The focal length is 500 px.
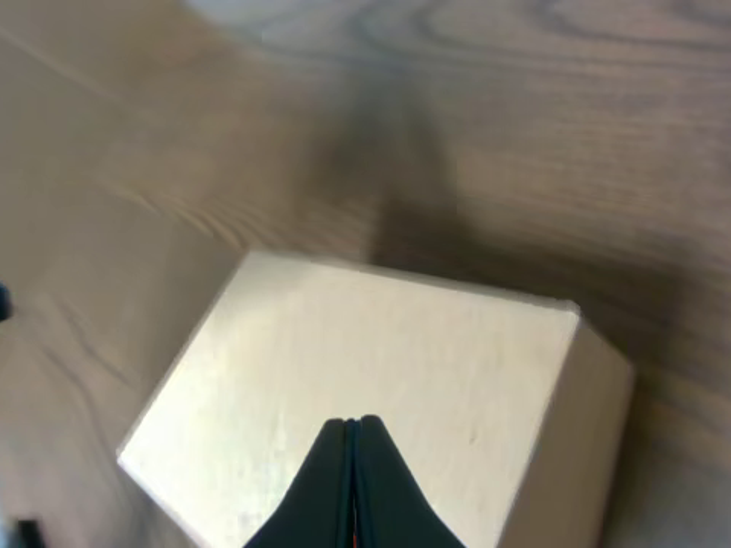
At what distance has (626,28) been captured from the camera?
1.008 feet

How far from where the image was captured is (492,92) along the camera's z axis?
356 millimetres

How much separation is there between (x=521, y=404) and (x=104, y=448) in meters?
0.500

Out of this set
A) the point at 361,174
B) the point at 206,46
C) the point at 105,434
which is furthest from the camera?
the point at 206,46

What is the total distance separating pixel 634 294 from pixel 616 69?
5.69 inches

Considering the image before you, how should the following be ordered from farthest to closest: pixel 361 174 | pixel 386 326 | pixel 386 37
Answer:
pixel 386 37 → pixel 361 174 → pixel 386 326

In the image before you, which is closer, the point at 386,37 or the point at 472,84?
the point at 472,84

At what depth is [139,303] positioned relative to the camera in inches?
22.56

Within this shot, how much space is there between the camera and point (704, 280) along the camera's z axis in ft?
0.785

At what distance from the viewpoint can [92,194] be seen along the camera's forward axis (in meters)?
0.787

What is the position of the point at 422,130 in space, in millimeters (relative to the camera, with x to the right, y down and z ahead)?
(44, -112, 386)

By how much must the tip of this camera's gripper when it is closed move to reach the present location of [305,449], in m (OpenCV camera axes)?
(-0.024, 0.042, 0.119)

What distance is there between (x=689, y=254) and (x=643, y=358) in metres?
0.056

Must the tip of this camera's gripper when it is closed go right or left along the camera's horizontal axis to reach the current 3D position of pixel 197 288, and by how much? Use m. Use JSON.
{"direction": "left", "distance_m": 0.172}

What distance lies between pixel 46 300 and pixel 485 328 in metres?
0.786

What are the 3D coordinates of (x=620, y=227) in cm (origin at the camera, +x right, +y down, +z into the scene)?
(13.9, -2.5, 27.1)

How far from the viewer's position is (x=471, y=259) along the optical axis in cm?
32.2

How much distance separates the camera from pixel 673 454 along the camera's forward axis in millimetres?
225

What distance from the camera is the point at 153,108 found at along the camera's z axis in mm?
743

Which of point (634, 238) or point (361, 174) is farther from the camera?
point (361, 174)

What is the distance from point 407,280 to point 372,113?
0.253m

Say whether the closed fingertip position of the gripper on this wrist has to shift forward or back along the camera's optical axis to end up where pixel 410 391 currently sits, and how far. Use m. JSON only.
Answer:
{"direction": "forward", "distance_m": 0.102}

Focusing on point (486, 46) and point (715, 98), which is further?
point (486, 46)

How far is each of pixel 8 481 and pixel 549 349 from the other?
0.749 metres

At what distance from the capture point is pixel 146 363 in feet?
1.706

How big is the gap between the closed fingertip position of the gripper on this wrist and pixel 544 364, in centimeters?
10.0

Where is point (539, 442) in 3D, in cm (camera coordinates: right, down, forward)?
(5.7, 5.6, 16.4)
